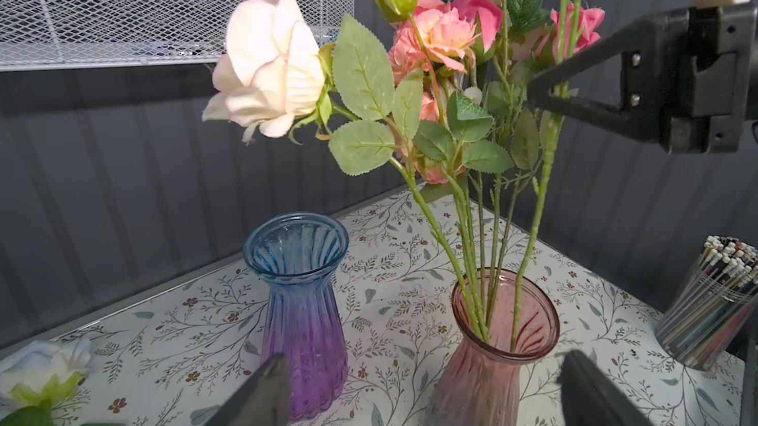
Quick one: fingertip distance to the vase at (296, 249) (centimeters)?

33 cm

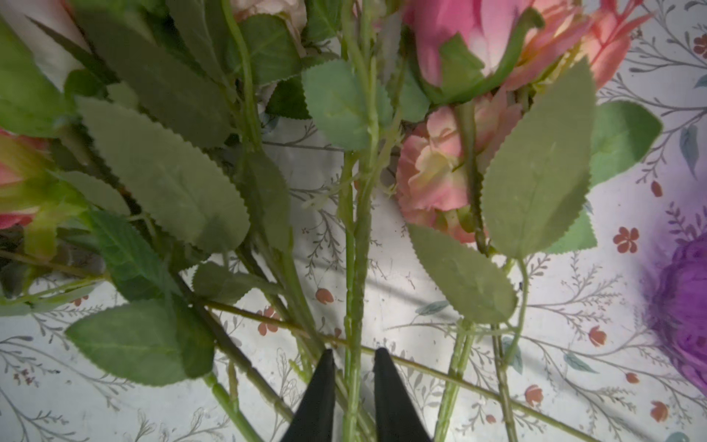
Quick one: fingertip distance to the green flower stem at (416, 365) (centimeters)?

8 cm

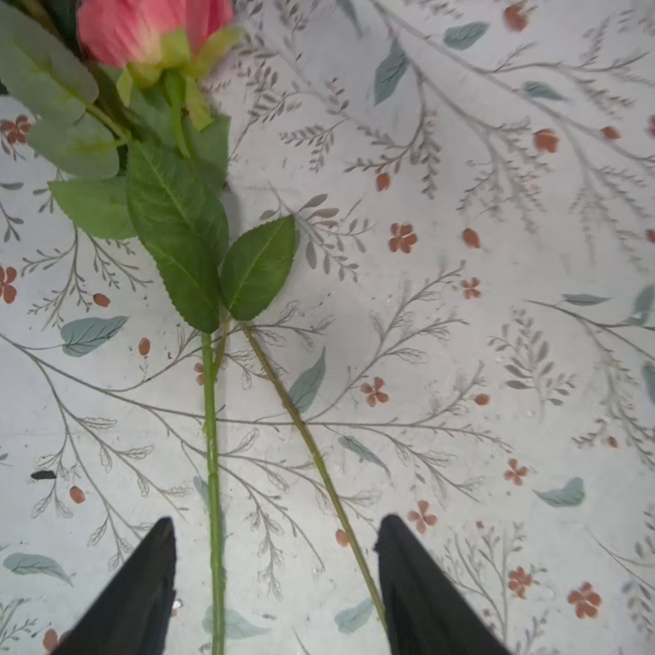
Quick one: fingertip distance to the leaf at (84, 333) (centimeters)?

14 cm

